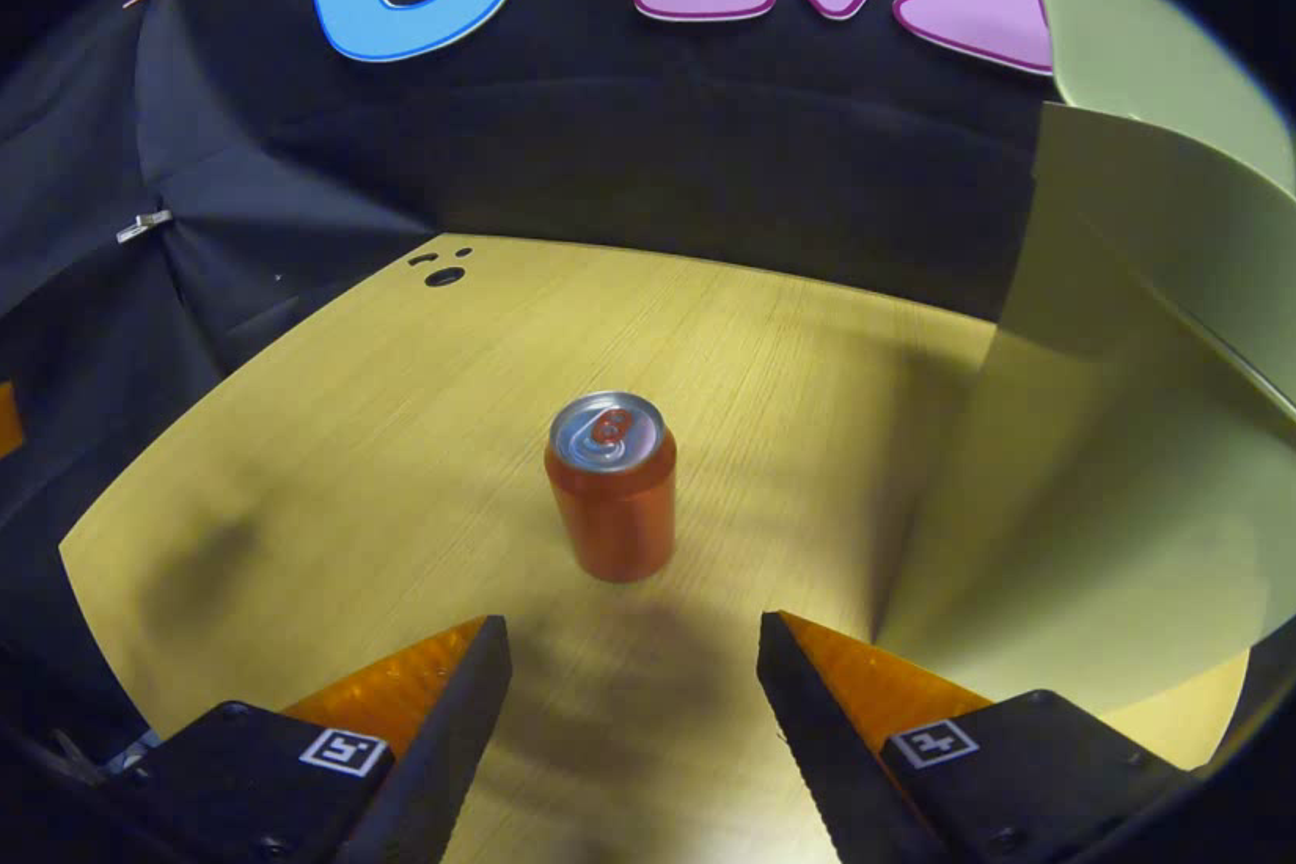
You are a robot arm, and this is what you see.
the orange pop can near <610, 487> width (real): 55 millimeters.
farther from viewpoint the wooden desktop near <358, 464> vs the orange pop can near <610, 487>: The wooden desktop.
